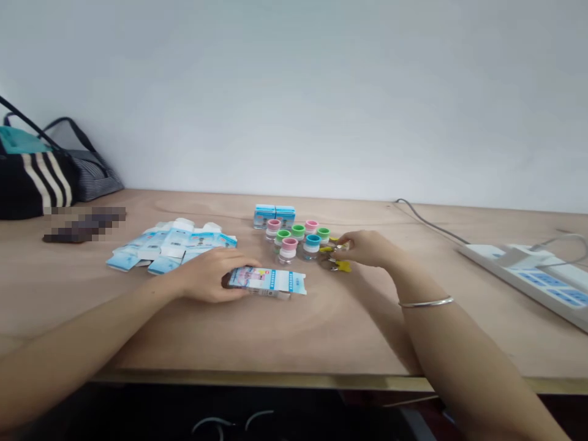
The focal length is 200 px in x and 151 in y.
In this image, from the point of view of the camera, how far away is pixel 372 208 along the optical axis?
717 mm

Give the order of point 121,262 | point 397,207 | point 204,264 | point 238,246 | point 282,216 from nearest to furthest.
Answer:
point 204,264
point 121,262
point 238,246
point 282,216
point 397,207

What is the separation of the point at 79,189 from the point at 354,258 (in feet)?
2.373

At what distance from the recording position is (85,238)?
0.341 meters

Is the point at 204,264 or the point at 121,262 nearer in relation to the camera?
the point at 204,264

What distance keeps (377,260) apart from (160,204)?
568mm

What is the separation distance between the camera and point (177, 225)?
37.2cm

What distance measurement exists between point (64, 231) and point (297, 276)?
0.475 meters

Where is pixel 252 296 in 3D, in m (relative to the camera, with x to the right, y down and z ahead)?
(-0.065, 0.154, 0.299)

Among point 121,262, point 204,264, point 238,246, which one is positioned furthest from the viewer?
point 238,246

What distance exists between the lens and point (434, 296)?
0.273m

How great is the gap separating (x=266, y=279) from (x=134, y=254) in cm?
23.9

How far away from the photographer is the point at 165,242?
0.318m

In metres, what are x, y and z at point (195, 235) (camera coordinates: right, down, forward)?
(-0.203, 0.041, 0.375)

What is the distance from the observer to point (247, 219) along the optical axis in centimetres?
51.6

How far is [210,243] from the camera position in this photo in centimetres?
35.8

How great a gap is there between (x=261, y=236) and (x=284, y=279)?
0.606 ft

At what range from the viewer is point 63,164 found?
15.67 inches

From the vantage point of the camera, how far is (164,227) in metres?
0.375

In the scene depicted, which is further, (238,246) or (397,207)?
(397,207)

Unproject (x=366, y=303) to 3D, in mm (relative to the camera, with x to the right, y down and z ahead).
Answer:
(107, 168, 330)

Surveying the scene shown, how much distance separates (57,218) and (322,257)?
1.795 feet
